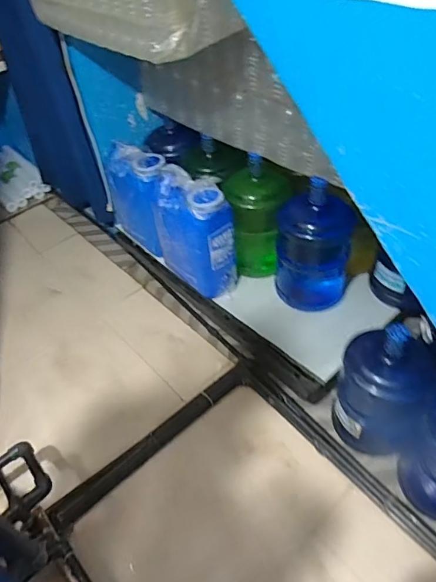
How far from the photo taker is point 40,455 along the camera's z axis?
1.49 metres

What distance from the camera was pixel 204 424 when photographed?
1.56 m

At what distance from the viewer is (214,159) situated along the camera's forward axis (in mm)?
1821

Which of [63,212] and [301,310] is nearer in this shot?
[301,310]

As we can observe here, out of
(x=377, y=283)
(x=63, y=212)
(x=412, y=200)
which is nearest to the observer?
(x=412, y=200)

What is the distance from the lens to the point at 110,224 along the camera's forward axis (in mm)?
2283

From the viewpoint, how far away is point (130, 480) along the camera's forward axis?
147.7 cm

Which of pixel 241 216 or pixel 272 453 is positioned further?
pixel 241 216

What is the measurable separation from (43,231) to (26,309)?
64.9 centimetres

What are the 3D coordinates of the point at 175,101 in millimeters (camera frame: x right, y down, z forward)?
(-167, -750, 1752)

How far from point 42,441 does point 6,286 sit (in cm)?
91.2

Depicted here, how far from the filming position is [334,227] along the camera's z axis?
4.831ft

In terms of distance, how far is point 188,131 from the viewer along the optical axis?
1825 mm

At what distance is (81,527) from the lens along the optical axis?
1368mm

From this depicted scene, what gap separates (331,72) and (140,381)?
135.8 cm

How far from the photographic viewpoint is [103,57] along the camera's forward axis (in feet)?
5.53

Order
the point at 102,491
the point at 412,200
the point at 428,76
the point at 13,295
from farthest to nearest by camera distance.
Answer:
the point at 13,295
the point at 102,491
the point at 412,200
the point at 428,76

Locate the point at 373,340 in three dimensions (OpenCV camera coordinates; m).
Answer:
(0.439, 0.140, 1.246)

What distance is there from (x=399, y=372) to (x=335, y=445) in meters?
0.41

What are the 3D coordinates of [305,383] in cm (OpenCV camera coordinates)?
(29.8, 31.2, 149.6)

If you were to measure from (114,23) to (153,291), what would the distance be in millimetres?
1178

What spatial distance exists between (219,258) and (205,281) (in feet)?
0.43
